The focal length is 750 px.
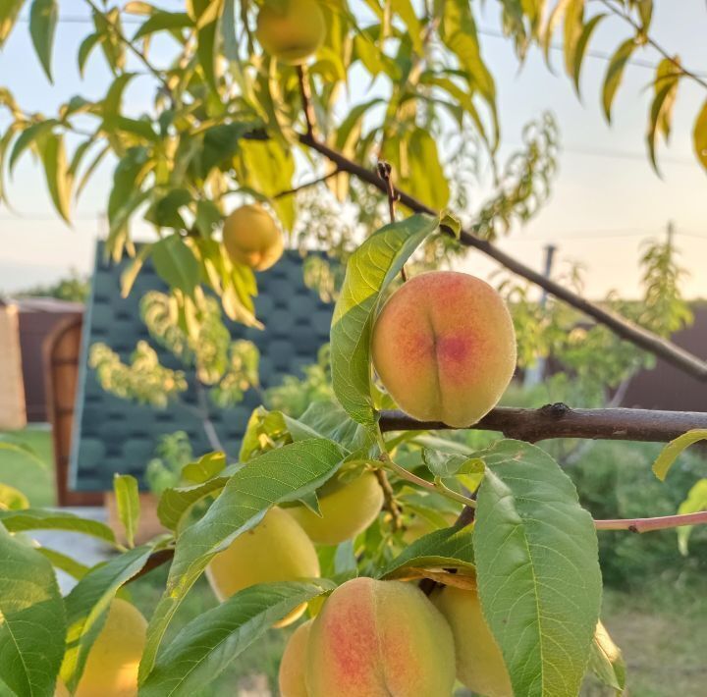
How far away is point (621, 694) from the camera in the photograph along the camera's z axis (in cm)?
31

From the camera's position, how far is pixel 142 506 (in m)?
3.11

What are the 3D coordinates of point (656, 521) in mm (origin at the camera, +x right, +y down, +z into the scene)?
(122, 70, 302)

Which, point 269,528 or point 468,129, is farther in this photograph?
point 468,129

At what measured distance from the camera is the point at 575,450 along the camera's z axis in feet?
9.70

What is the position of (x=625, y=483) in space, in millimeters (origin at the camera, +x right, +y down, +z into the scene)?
(1179, 584, 3248)

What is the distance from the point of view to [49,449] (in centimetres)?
609

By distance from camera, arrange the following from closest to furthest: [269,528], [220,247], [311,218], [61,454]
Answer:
[269,528] → [220,247] → [311,218] → [61,454]

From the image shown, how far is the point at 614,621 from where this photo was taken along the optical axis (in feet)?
8.00

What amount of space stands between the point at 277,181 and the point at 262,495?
85cm

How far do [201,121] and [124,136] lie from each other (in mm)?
118

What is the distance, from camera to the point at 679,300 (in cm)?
230

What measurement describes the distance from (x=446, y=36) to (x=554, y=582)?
0.79 m

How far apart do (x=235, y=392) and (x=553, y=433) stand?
2.41m

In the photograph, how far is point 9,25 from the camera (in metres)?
0.77

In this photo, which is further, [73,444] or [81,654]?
[73,444]

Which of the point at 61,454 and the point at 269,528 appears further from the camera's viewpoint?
the point at 61,454

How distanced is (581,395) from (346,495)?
2.85m

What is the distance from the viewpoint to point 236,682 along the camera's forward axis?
2.07 metres

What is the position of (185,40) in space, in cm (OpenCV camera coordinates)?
(-24, -43, 105)

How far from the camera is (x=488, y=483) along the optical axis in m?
0.25

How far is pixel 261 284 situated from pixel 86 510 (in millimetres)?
1511

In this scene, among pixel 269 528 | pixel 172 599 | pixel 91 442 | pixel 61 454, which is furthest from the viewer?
pixel 61 454
